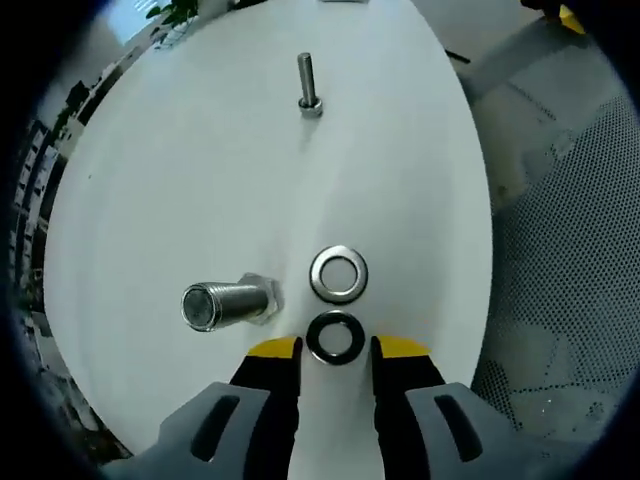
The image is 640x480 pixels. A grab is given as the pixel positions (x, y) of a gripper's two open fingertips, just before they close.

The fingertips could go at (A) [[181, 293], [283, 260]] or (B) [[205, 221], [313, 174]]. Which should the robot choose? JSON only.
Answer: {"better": "A", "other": "misses"}

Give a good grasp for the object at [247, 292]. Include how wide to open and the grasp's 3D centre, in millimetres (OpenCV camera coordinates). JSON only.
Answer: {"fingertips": [[222, 360], [246, 238]], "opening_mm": 67, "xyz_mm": [-50, 29, 94]}

